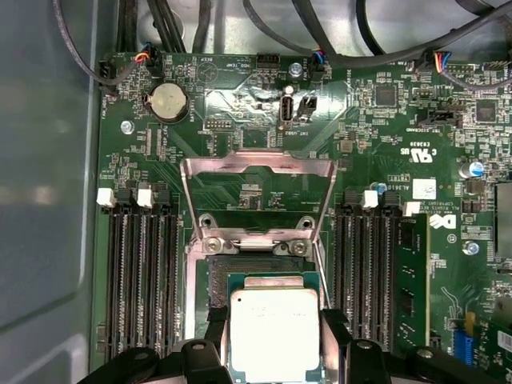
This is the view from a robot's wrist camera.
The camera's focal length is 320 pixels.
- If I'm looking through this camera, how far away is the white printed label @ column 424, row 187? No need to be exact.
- Somewhere near 7 inches.
